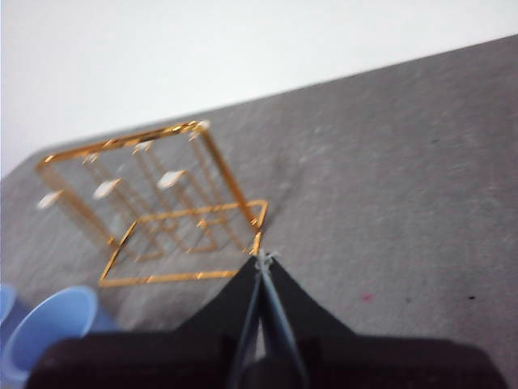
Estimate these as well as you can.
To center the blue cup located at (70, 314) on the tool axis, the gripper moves 187 millimetres to the left and 163 millimetres down.
